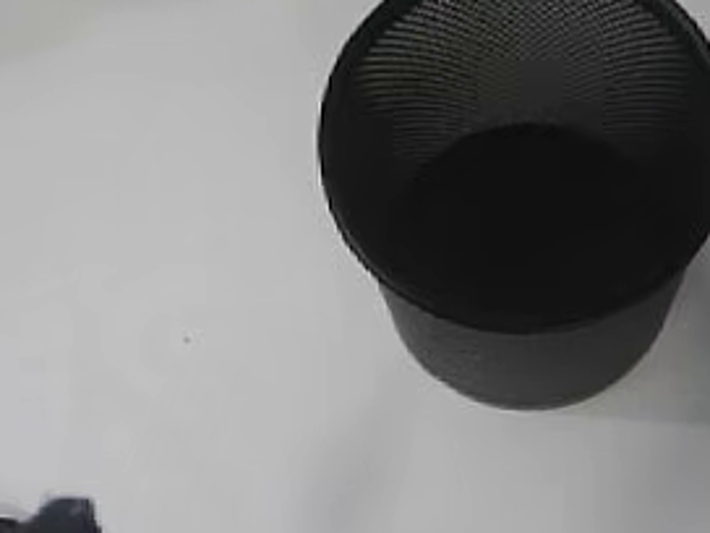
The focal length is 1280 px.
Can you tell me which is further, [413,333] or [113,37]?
[113,37]

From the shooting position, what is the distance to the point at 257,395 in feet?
1.156

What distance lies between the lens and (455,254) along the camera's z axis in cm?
35.1

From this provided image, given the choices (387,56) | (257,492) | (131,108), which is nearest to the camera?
(387,56)

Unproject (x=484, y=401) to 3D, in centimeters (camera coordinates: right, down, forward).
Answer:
(3.4, 3.6, 33.7)

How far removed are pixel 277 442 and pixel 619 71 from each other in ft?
0.440

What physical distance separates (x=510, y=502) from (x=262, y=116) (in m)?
0.133

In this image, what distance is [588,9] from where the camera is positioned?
0.919ft

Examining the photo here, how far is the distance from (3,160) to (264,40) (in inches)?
3.31

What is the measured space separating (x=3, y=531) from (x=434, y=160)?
5.99 inches

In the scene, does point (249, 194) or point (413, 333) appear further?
point (249, 194)

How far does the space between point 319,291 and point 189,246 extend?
0.040 m

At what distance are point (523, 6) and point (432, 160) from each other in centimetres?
8.1

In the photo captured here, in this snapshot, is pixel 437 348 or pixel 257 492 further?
pixel 257 492

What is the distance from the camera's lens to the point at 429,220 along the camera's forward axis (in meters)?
0.355

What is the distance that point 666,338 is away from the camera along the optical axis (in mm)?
340

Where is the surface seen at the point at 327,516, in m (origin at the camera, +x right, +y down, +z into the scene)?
(-0.007, 0.066, 0.340)

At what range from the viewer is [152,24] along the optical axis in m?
0.390

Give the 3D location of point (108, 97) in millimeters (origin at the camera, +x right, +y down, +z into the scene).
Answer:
(-73, -50, 385)

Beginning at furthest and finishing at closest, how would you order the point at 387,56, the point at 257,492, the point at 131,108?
the point at 131,108
the point at 257,492
the point at 387,56

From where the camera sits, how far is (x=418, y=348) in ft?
1.062

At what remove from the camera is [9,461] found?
0.357m

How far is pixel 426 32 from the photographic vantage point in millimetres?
283
